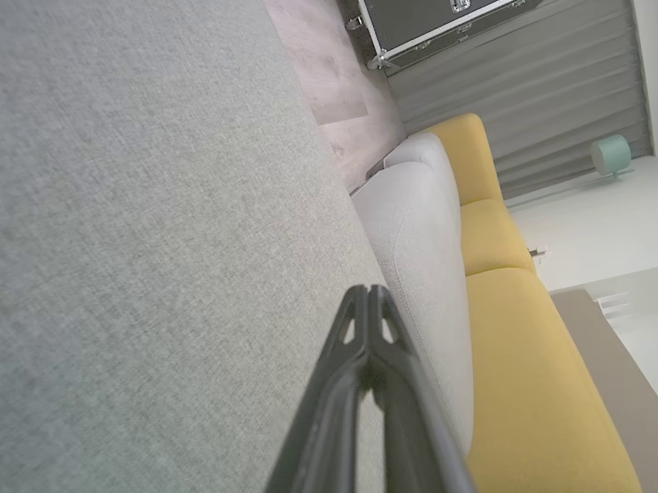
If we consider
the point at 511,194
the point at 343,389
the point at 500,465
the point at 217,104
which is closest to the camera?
the point at 343,389

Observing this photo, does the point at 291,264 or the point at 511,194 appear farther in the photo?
the point at 511,194

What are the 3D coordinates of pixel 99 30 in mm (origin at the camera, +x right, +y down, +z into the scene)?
(-94, -89, 159)

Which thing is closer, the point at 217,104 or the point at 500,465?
the point at 217,104

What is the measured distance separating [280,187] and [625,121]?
394.0 cm

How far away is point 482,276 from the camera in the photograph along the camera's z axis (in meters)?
1.631

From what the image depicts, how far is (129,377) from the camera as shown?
124 millimetres

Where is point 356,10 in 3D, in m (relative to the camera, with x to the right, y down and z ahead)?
(0.206, -1.752, 2.750)

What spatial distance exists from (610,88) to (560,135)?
0.525 meters

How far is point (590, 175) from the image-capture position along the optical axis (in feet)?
10.345

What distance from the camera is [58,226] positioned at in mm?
121

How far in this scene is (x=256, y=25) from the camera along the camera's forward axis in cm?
31.4

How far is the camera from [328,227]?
29.6 centimetres

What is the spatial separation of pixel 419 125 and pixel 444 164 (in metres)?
1.445

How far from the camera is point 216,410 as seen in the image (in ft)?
0.485

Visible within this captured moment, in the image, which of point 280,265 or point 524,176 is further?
point 524,176

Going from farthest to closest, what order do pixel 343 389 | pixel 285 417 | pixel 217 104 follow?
pixel 217 104 > pixel 285 417 > pixel 343 389

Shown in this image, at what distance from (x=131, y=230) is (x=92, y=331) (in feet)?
0.131

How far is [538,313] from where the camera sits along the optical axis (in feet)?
4.019

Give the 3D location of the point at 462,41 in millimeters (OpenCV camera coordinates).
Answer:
(1104, -1700, 2974)

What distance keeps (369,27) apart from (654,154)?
9.050 feet

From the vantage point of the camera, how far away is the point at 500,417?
2.870ft

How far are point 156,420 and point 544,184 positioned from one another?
390.2cm
